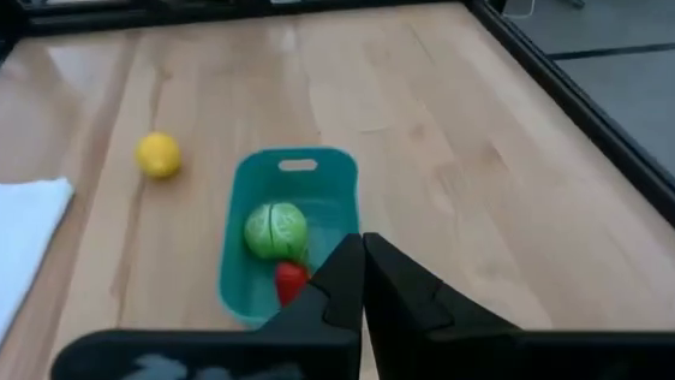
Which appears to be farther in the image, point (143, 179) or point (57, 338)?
point (143, 179)

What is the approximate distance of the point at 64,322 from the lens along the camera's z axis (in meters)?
0.291

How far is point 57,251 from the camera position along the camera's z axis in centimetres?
33.1

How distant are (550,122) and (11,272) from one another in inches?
21.96

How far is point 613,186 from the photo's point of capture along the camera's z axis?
0.396 metres

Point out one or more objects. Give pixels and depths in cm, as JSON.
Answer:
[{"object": "light-green ball", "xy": [275, 229], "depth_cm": 30.4}]

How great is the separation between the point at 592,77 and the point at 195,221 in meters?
2.374

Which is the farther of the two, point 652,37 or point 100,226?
point 652,37

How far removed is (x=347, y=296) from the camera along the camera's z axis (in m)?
0.069

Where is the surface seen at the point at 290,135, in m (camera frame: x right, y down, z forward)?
(-0.054, -0.062, 0.437)

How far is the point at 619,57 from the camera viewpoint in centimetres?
222.2

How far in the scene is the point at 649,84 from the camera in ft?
6.750

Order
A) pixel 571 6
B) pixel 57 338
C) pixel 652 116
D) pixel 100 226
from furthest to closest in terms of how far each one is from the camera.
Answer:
pixel 571 6 → pixel 652 116 → pixel 100 226 → pixel 57 338

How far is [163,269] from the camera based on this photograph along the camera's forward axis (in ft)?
1.060

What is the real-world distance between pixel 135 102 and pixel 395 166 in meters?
0.328

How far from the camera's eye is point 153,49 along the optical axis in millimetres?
549

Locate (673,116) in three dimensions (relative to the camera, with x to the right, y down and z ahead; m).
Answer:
(1.596, -0.352, 1.899)

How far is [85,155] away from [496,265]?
1.395 feet
